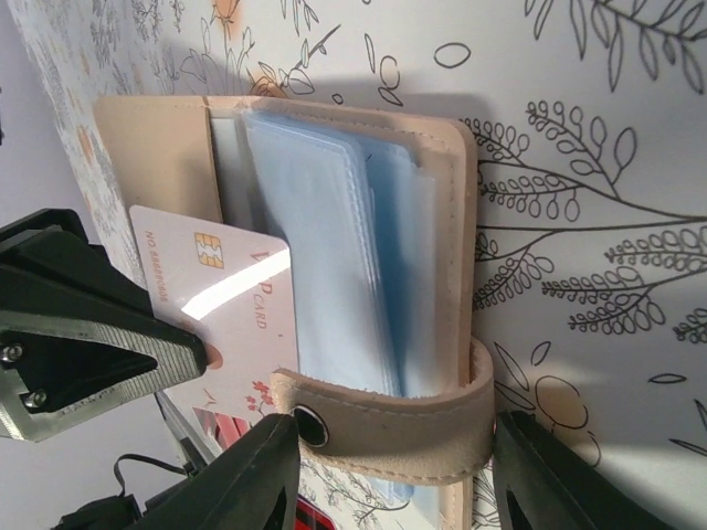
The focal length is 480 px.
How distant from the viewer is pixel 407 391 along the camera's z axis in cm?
10.2

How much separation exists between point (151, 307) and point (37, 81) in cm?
65.4

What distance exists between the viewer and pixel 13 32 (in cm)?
66.7

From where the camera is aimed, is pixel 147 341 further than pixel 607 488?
Yes

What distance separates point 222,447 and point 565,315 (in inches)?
15.39

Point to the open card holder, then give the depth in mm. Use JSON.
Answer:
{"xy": [170, 144], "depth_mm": 163}

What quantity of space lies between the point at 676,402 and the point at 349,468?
60 millimetres

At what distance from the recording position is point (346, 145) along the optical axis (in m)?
0.086

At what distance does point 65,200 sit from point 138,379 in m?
0.646

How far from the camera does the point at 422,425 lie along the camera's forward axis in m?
0.082

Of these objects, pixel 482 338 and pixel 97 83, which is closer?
pixel 482 338

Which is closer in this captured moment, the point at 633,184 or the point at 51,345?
the point at 633,184

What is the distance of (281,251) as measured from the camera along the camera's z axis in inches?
5.09

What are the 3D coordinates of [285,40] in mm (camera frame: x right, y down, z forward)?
(-16, -54, 116)

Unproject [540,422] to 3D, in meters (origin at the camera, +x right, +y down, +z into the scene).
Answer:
(0.035, 0.029, 0.086)

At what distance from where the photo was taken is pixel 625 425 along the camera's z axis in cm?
7.0

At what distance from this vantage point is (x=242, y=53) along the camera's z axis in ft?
0.450

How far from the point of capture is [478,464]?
0.089 metres
